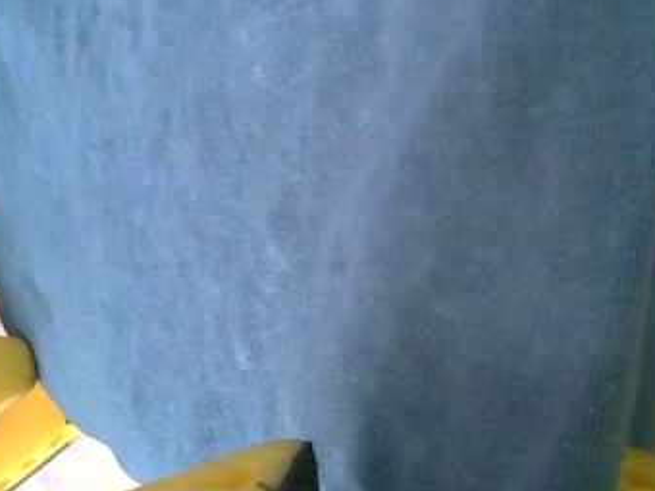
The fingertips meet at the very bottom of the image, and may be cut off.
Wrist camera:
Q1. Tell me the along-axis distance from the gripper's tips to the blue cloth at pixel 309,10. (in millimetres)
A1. 42 mm ahead.

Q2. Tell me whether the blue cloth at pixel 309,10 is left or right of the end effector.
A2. For the blue cloth at pixel 309,10, it's left.

